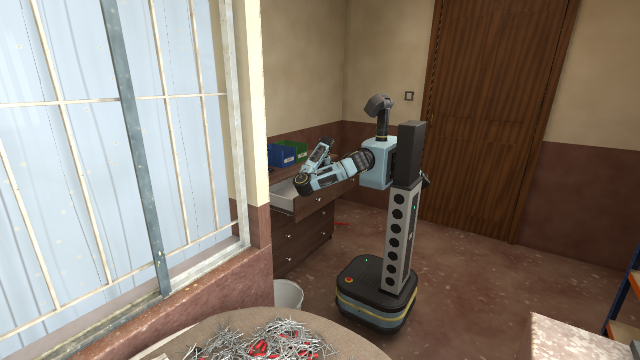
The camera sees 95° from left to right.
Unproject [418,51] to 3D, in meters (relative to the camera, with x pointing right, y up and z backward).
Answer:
(0.893, 1.165, -2.682)

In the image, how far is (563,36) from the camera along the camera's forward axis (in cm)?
210.4

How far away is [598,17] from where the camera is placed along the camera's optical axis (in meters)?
2.009

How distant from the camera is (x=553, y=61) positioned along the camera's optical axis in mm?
2196

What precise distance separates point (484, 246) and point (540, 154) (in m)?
0.894

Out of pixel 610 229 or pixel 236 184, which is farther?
pixel 610 229

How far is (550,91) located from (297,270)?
7.697ft

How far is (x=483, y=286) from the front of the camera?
2134 mm

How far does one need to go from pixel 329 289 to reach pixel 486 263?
132.4 centimetres

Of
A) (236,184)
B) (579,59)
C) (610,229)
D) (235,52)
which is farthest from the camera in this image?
(610,229)

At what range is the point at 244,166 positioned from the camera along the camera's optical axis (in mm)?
1099

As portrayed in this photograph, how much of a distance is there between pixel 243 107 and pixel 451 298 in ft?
6.098

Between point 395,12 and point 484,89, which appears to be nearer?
point 484,89

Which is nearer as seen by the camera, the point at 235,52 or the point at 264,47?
the point at 235,52

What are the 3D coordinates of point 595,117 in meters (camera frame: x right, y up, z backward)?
(2.006, 0.455, -2.154)

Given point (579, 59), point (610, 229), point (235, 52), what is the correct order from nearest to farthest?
point (235, 52)
point (579, 59)
point (610, 229)

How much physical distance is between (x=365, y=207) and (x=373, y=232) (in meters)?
0.568

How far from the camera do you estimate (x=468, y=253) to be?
2.530m

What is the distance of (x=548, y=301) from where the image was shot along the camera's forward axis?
6.561ft

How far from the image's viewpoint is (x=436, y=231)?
2881mm

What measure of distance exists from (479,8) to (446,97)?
0.700m

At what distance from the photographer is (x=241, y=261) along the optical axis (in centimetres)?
110.9

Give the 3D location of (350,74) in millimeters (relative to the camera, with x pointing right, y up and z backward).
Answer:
(320, 1106, -3101)
